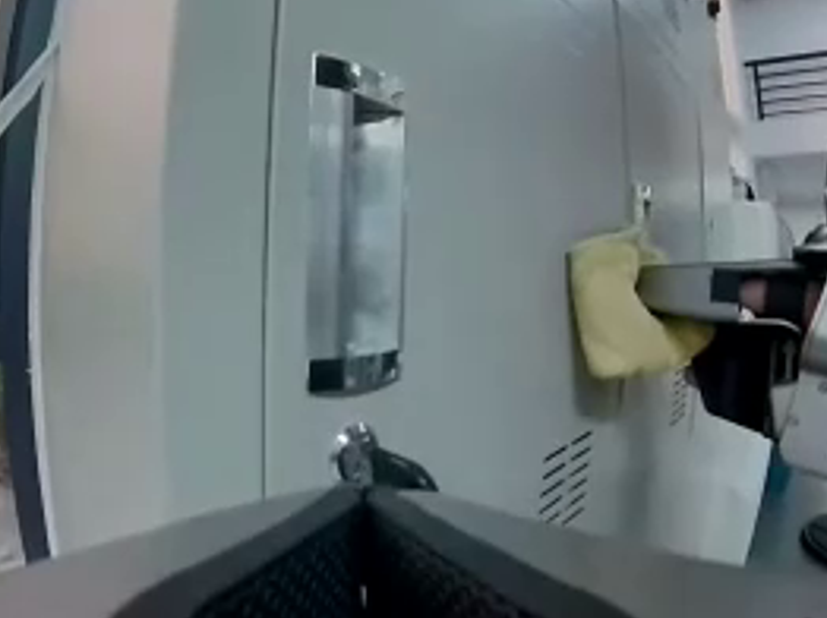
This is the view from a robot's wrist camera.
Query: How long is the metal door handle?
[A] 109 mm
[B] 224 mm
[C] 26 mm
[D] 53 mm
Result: [A]
